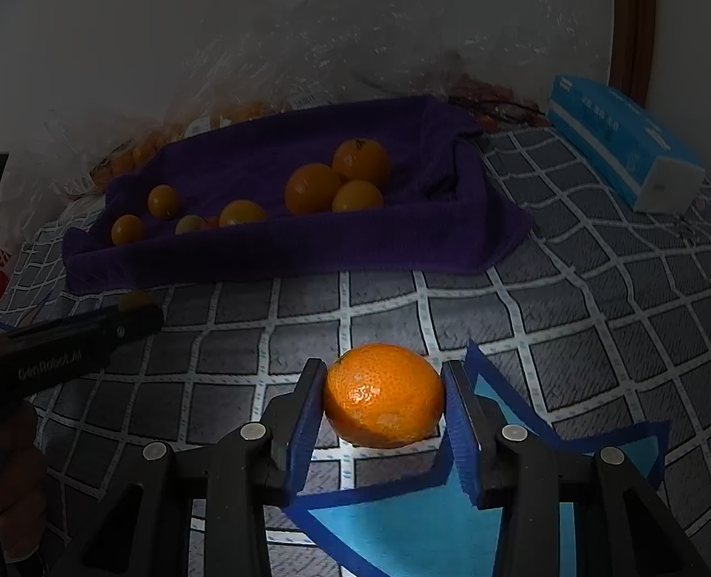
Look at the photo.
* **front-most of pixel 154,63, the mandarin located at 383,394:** mandarin located at 383,394
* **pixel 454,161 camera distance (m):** 0.212
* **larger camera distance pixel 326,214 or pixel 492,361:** pixel 326,214
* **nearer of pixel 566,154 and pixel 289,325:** pixel 289,325
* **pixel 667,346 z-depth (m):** 0.117
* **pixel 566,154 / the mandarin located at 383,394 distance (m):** 0.270
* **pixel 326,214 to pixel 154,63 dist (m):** 0.495
